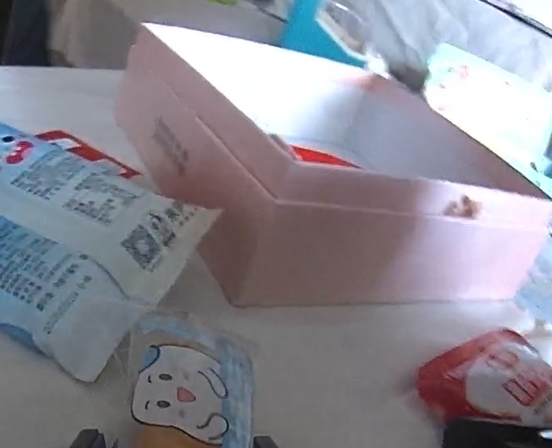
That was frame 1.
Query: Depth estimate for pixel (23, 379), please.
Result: 6.5 inches
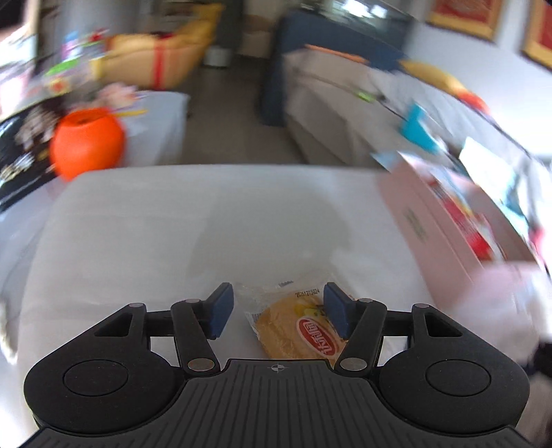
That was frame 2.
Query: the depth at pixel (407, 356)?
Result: 2.3 inches
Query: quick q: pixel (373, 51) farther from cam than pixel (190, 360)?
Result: yes
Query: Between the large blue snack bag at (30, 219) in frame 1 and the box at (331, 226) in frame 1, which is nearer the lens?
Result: the large blue snack bag
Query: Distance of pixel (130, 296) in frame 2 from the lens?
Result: 6.0 inches
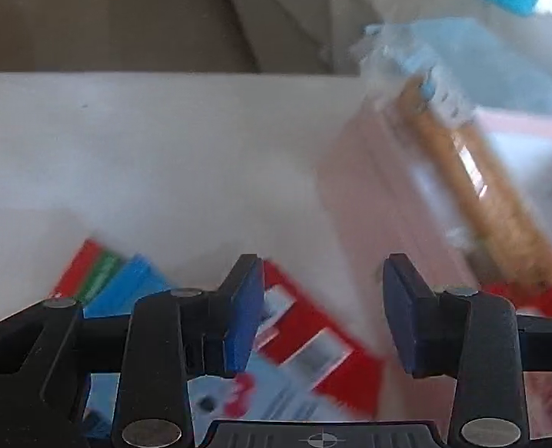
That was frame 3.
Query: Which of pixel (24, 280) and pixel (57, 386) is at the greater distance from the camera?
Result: pixel (24, 280)
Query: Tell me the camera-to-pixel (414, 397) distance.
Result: 8.6 inches
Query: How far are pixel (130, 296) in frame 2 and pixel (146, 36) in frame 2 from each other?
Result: 62.8 inches
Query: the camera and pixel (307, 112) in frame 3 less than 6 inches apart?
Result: no
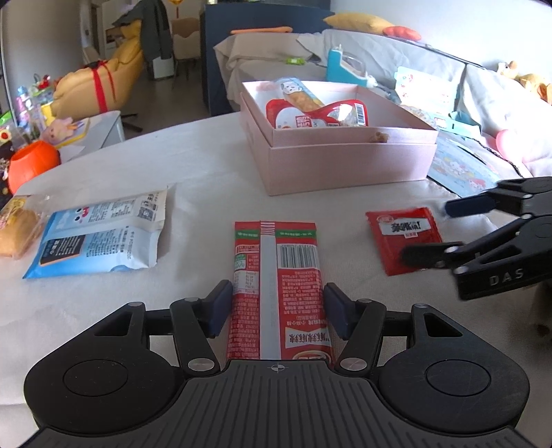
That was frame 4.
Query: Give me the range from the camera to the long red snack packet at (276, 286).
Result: 6.1 inches
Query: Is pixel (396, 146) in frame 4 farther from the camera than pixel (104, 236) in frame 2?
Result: yes
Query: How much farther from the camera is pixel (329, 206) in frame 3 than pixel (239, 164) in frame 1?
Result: 2.4 inches
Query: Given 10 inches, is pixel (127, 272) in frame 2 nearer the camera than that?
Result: yes
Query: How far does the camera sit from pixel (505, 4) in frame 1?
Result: 49.0 inches
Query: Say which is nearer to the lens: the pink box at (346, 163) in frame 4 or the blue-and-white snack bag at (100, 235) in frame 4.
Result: the blue-and-white snack bag
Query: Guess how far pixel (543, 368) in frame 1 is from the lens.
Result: 9.3 inches
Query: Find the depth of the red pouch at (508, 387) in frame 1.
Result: 8.8 inches
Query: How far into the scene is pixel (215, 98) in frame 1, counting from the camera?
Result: 10.2 inches
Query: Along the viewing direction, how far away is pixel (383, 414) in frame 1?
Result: 8.4 inches
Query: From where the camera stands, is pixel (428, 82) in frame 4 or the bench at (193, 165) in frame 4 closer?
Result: the bench at (193, 165) in frame 4
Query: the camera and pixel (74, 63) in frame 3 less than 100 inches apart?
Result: yes
